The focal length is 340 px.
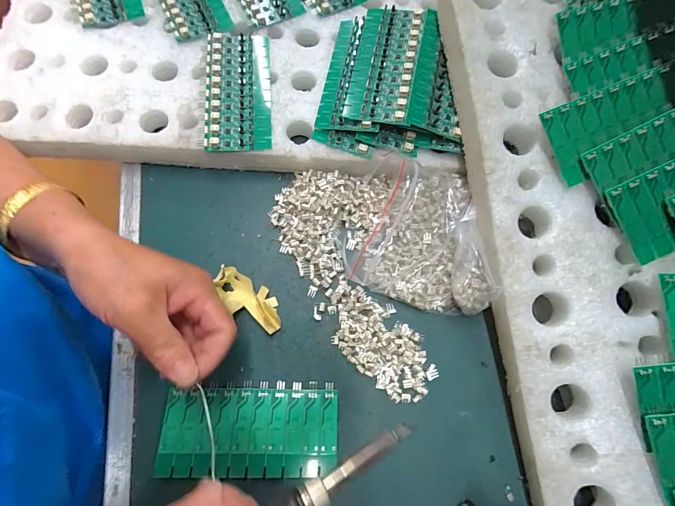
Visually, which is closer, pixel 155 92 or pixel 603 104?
pixel 603 104

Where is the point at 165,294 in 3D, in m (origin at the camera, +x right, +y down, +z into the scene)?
(-0.111, 0.027, 0.217)

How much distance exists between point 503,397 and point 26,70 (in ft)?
1.797

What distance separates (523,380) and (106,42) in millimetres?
499

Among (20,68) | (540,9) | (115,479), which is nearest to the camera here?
(115,479)

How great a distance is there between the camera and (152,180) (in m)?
0.341

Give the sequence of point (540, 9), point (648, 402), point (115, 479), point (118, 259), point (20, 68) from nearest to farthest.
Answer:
point (118, 259) < point (648, 402) < point (115, 479) < point (540, 9) < point (20, 68)

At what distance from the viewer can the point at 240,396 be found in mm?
281

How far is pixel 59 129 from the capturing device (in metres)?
0.318

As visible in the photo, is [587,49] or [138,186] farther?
[138,186]

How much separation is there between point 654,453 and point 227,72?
477 mm

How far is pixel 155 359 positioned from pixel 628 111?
391 mm

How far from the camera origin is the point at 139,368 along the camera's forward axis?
11.45 inches

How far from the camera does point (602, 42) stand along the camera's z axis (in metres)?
0.278

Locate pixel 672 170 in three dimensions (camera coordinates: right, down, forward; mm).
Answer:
(249, -62, 249)

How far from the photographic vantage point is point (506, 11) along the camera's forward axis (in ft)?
0.991

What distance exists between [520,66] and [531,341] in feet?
0.765

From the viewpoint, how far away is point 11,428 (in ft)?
0.615

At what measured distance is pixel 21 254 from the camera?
0.758 feet

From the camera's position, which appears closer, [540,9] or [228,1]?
[540,9]

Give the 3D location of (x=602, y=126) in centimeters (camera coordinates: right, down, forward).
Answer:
(21.0, -10.0, 26.5)

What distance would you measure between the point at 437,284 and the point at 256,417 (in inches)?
7.65

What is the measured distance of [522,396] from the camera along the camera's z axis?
0.257 m
